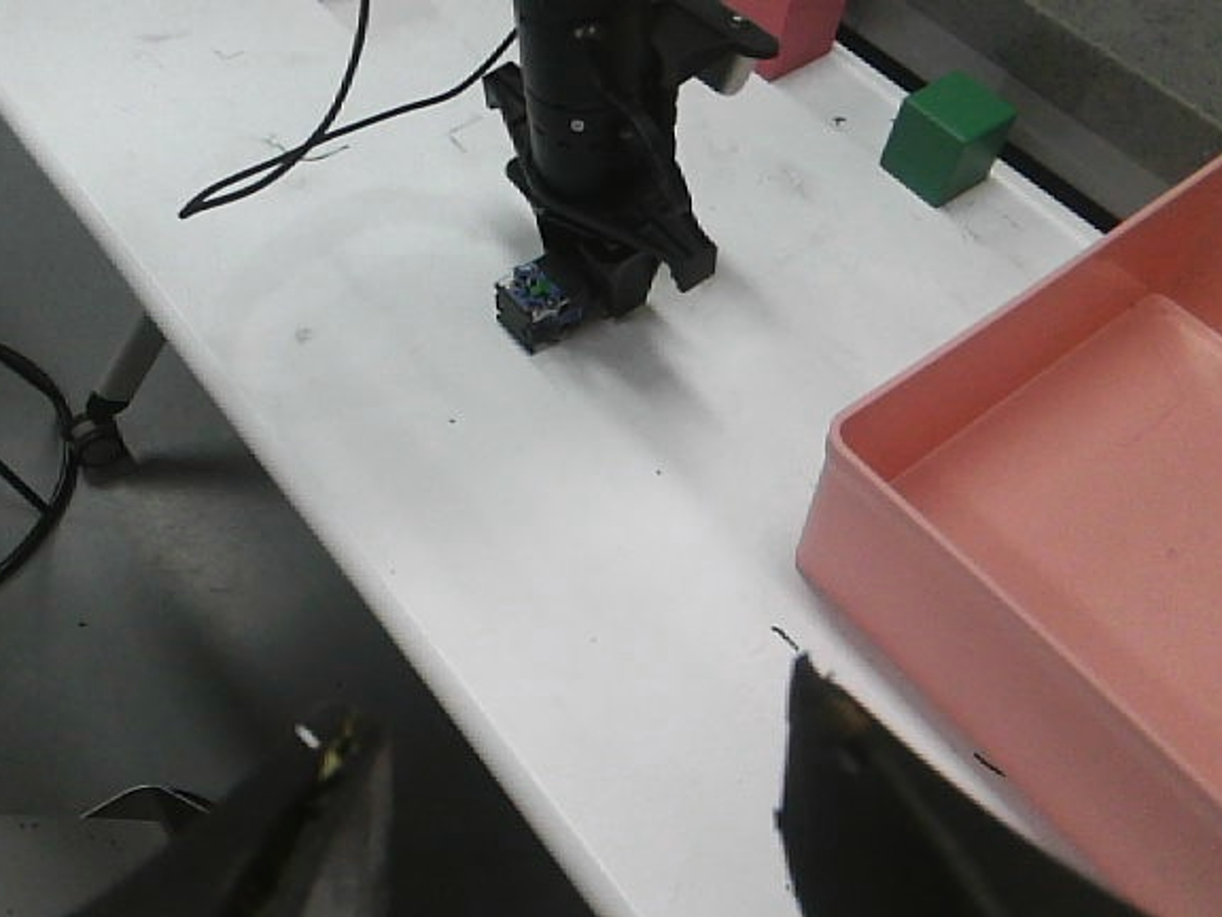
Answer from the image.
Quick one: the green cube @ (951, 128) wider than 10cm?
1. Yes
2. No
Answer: 2
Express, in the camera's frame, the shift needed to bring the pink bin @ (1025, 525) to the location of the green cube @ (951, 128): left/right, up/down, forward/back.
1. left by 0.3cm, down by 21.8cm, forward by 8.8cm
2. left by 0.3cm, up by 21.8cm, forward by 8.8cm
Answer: 2
